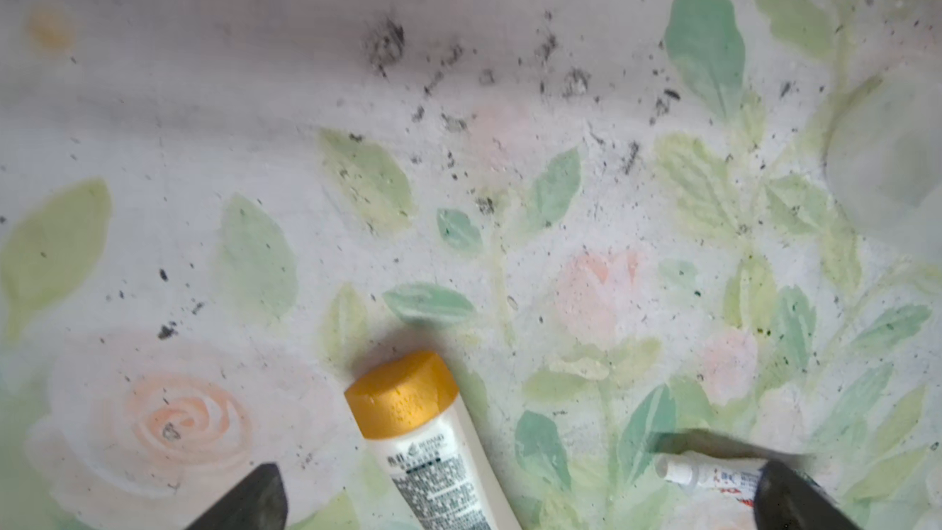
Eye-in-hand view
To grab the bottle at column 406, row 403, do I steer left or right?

The answer is left.

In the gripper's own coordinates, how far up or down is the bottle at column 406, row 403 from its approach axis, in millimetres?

Move 49 millimetres down.

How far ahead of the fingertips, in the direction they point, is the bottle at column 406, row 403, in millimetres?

Estimated 69 millimetres.

